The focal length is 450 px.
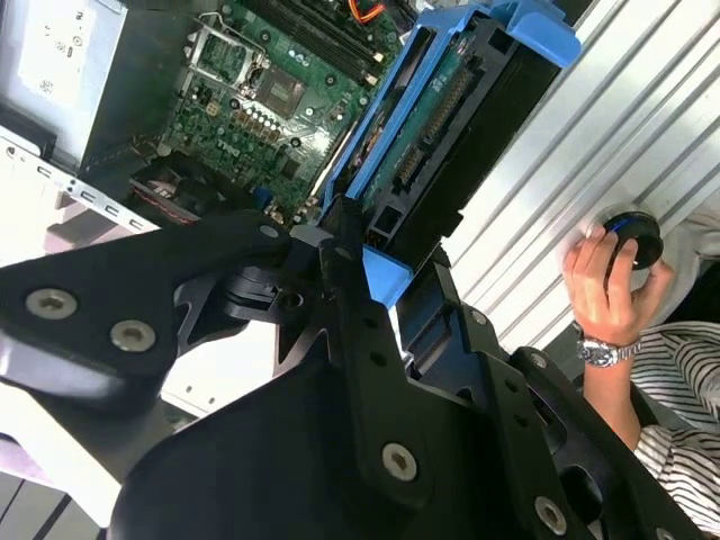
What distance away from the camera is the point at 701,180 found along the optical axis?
0.478 m

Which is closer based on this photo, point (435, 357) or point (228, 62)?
point (435, 357)

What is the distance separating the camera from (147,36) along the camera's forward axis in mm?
350

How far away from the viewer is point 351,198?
152 millimetres

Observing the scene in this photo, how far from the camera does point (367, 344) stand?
0.083m

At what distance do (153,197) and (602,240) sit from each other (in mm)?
452

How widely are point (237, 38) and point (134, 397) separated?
0.452m

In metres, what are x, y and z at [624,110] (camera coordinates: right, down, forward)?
(0.274, -0.162, 0.454)

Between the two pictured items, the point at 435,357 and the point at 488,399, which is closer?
the point at 488,399

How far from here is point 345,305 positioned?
0.091 m

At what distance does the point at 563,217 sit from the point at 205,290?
0.501m

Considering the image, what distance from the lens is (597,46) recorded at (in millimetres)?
429

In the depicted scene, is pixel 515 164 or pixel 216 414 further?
pixel 515 164

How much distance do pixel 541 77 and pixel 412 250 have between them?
58 millimetres

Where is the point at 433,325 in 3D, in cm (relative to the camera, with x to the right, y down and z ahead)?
(2.2, 1.7, 12.9)

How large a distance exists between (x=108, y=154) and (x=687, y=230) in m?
0.856

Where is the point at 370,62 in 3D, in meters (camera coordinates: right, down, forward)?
(0.012, -0.197, 0.425)

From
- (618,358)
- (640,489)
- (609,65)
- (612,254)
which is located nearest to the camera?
(640,489)

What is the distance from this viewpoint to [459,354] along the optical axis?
0.360 feet

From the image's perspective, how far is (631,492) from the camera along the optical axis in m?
0.083

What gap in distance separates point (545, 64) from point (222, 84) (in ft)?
1.367

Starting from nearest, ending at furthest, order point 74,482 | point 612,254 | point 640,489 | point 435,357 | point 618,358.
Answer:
point 74,482 < point 640,489 < point 435,357 < point 612,254 < point 618,358

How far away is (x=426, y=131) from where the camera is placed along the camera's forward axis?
0.124 meters
